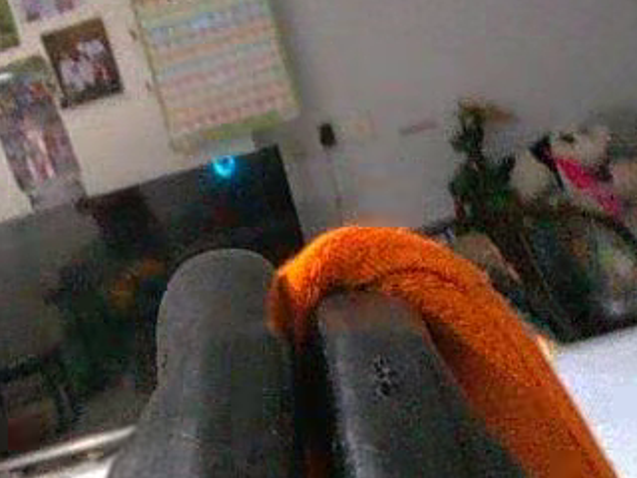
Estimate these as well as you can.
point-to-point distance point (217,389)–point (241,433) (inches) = 0.2
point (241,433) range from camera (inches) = 2.5
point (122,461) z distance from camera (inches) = 2.6
